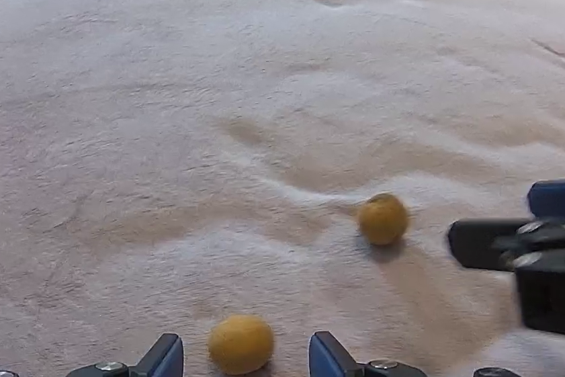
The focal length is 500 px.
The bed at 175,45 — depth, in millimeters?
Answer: 376 millimeters
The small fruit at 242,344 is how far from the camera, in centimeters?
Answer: 19.3 centimeters
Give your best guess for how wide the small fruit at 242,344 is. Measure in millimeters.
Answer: 27 millimeters
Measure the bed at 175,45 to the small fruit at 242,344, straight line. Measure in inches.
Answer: 10.6 inches
